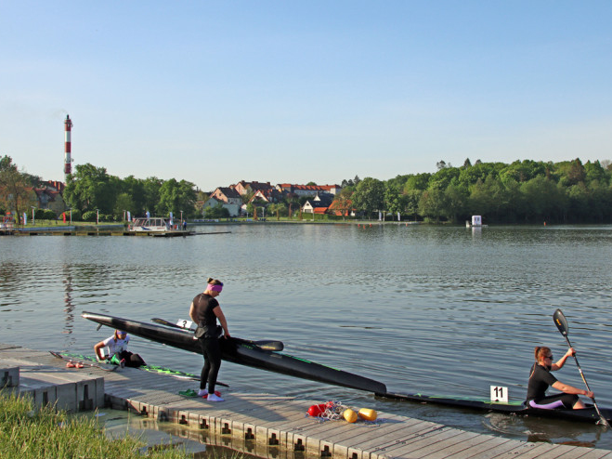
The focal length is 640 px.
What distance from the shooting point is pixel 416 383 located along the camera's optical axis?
15.1 meters

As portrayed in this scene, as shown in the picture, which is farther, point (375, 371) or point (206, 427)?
point (375, 371)

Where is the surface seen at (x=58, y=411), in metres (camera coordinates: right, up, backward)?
(-4.08, -3.01, -11.13)

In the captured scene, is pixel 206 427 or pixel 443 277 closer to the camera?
pixel 206 427

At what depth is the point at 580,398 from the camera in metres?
13.8

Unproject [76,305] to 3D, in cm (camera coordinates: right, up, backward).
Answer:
(-983, -325, -2862)

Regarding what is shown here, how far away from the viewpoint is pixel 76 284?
37.0 metres

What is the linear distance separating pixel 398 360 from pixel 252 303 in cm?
1257

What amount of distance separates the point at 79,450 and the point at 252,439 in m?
3.34

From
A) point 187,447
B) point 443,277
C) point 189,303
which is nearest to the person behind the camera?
point 187,447

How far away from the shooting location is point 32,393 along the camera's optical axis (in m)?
11.6

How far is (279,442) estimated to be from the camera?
10247 millimetres

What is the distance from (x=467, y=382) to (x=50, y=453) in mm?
10133

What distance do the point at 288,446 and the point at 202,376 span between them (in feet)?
9.64

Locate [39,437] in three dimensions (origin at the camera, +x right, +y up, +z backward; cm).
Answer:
(-328, -257, -832)

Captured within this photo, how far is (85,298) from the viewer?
30.8m

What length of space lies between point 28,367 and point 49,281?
89.6 feet

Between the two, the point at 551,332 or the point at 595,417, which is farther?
the point at 551,332

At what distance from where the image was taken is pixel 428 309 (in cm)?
2640

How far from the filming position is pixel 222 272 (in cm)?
4439

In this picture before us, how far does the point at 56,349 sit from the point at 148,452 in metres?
11.1

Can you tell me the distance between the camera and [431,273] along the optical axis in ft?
138

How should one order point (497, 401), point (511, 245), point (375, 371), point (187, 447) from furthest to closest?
1. point (511, 245)
2. point (375, 371)
3. point (497, 401)
4. point (187, 447)
